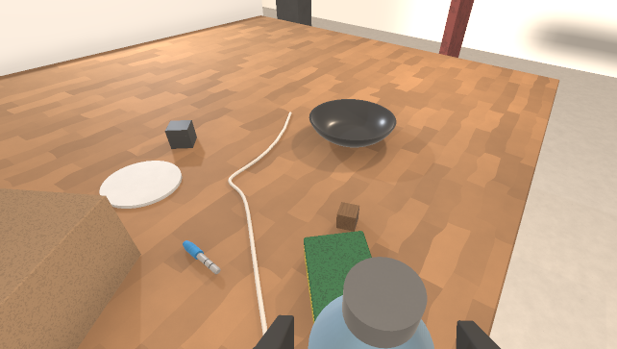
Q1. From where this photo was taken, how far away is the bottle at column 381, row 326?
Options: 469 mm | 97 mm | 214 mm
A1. 97 mm

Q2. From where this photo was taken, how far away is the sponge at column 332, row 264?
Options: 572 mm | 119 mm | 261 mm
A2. 261 mm

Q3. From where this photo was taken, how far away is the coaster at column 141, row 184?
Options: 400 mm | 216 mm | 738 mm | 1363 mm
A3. 400 mm

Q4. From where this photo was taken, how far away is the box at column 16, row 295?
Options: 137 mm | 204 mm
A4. 204 mm

